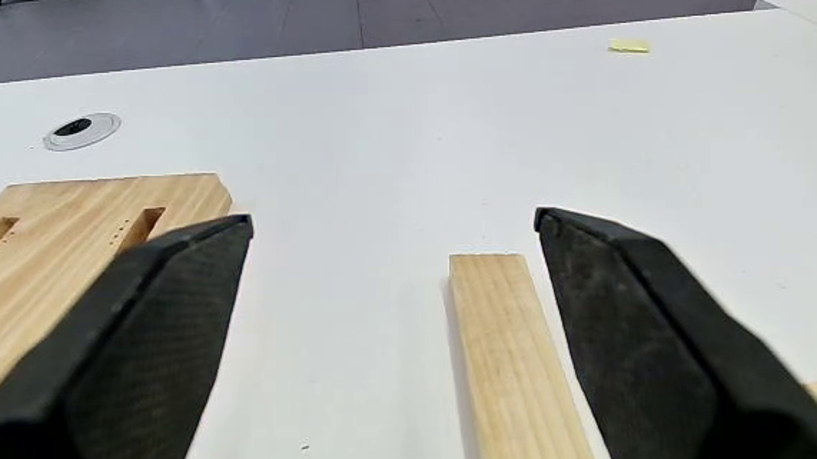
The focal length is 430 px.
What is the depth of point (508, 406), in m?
0.156
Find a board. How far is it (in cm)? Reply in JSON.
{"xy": [525, 418], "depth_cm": 15.3}
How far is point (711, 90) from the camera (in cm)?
33.4
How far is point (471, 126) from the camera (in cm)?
32.3
